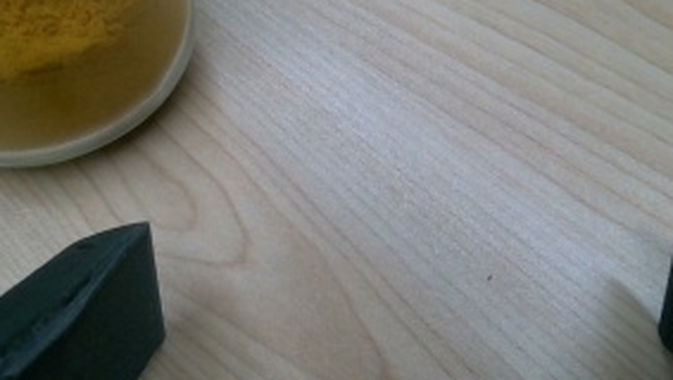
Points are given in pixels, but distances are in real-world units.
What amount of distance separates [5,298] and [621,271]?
10.7cm

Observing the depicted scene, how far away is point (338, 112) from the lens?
12.6cm

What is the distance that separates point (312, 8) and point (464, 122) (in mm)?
54

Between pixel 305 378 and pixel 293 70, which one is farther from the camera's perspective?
pixel 293 70

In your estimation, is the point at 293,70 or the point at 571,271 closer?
the point at 571,271

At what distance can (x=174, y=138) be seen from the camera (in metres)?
0.126

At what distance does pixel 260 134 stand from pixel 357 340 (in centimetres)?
5.4

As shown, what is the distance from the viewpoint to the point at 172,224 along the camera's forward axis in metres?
0.116

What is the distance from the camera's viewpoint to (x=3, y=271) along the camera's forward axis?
0.113 meters

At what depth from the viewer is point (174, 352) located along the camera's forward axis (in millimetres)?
103

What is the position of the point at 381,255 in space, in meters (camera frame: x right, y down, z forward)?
(0.010, 0.014, 0.109)

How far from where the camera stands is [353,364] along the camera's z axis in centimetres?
9.9

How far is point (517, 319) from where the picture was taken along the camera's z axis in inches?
3.97

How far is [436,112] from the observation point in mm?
124

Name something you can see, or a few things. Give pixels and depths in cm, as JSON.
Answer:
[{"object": "pale wooden table", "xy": [521, 98], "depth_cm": 12.5}]

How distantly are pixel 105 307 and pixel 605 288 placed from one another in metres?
0.092

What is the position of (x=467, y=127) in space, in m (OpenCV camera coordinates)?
(0.031, -0.015, 0.122)
